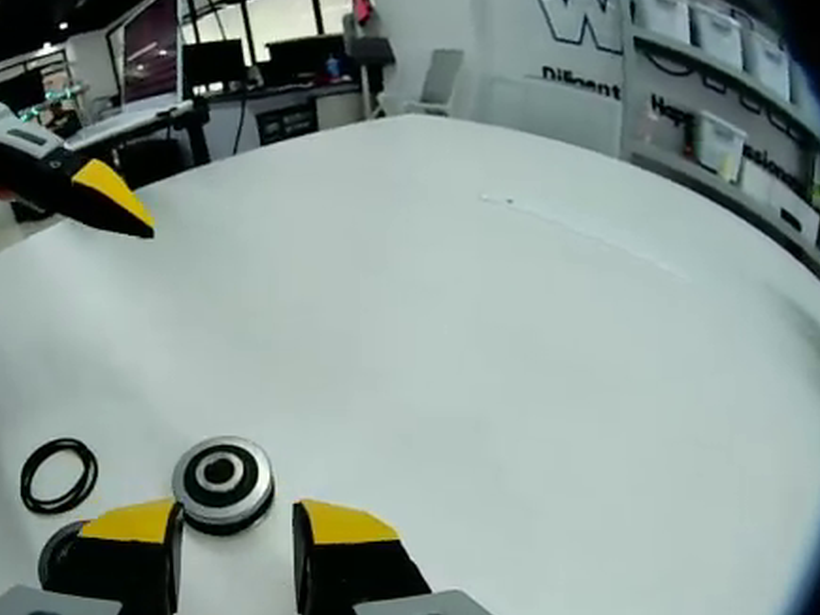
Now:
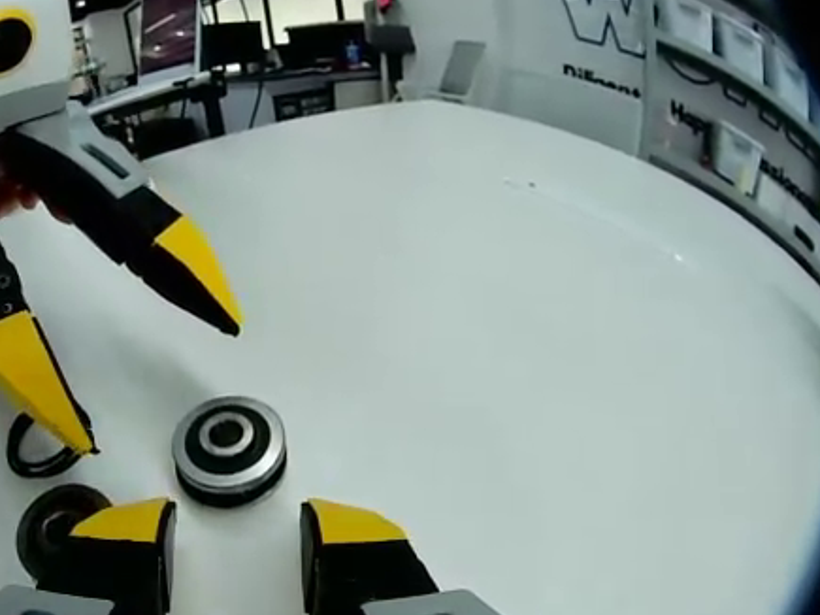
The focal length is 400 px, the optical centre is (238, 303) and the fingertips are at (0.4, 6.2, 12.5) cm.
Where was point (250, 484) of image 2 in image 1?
[242, 515]
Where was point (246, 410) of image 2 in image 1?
[236, 449]
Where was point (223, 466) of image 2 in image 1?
[218, 501]
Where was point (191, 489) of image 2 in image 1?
[190, 520]
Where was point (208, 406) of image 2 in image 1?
[203, 446]
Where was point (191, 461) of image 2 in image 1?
[189, 496]
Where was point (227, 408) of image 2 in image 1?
[219, 448]
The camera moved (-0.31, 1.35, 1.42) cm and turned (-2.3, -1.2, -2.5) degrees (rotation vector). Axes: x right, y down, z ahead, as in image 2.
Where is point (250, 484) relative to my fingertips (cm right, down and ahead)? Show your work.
Match in image 1: (242, 515)
Lens distortion: too large to triangulate
Depth ≈ 12.5 cm
Right of the camera ≈ 0.4 cm
Down from the camera ≈ 6.1 cm
Offset = (right, down, depth) - fingertips = (0.4, 6.1, 12.5) - (0.4, 6.2, 12.5) = (0.0, -0.1, 0.0) cm
Between the fingers? yes
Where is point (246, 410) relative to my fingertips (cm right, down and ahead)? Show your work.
Match in image 1: (236, 449)
Lens distortion: too large to triangulate
Depth ≈ 14.9 cm
Right of the camera = (x - centre x) * depth / focal length = (246 - 238) * 14.9 / 400 = 0.3 cm
Down from the camera = (y - centre y) * depth / focal length = (410 - 303) * 14.9 / 400 = 4.0 cm
Offset = (right, down, depth) - fingertips = (0.3, 4.0, 14.9) - (0.4, 6.2, 12.5) = (-0.1, -2.2, 2.4) cm
Between the fingers? no
